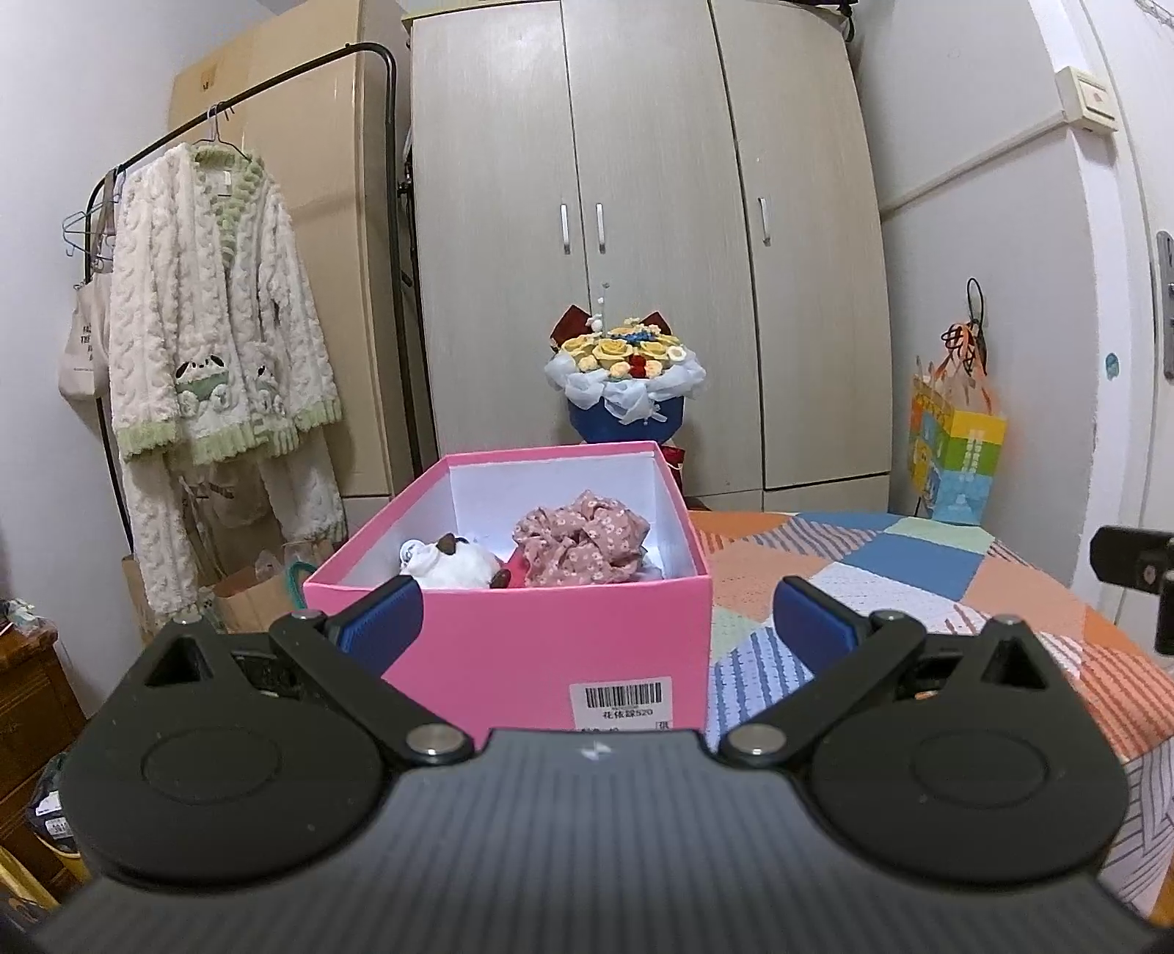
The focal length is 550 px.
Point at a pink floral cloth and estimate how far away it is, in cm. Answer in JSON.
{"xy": [588, 541], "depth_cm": 37.3}
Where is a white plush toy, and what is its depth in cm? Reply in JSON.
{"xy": [446, 564], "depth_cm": 33.9}
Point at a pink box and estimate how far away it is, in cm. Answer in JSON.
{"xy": [495, 657], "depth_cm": 24.3}
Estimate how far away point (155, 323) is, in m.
0.688
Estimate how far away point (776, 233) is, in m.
1.070
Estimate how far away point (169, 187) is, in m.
0.692
